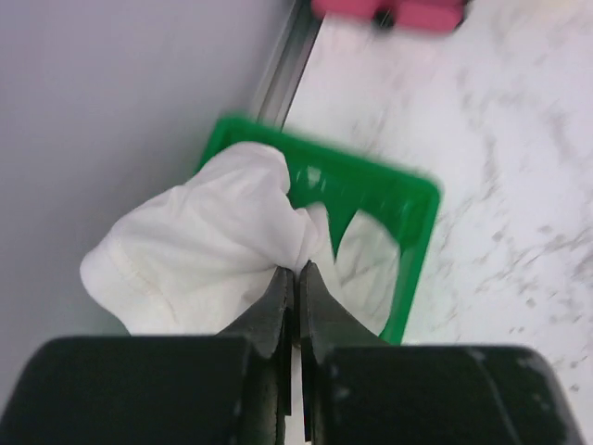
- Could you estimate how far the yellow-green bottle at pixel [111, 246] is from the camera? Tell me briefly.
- There isn't a yellow-green bottle in this view.
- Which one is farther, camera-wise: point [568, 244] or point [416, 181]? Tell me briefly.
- For point [568, 244] versus point [416, 181], the deeper object is point [568, 244].
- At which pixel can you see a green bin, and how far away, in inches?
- [419, 232], 14.7 inches
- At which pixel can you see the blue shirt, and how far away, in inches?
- No blue shirt in view, so I can't say.
